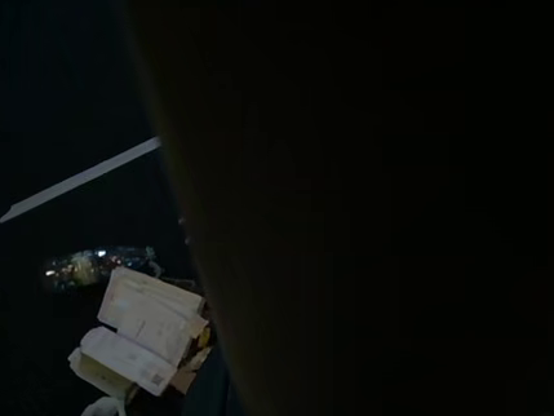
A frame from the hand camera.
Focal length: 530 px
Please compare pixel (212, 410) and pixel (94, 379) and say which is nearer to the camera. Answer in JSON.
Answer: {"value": "pixel (212, 410)"}
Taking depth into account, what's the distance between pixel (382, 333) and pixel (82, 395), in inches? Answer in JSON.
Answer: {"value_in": 28.1}
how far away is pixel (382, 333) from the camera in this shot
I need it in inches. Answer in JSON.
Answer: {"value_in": 1.9}
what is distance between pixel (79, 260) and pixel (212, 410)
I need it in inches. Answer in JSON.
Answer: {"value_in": 28.8}
